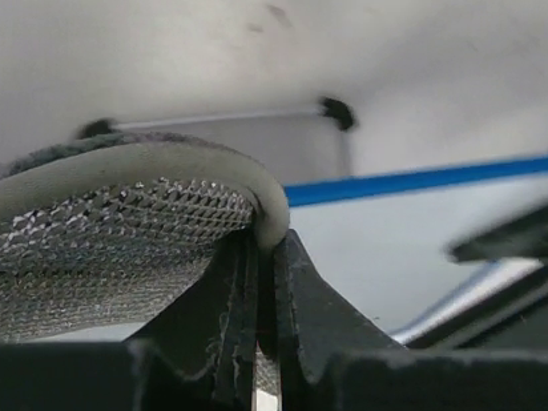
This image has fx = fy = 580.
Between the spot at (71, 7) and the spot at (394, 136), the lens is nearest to the spot at (71, 7).
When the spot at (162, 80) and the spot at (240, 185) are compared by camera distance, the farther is the spot at (162, 80).
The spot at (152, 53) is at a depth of 0.293 m.
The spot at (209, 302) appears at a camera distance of 0.094 m.
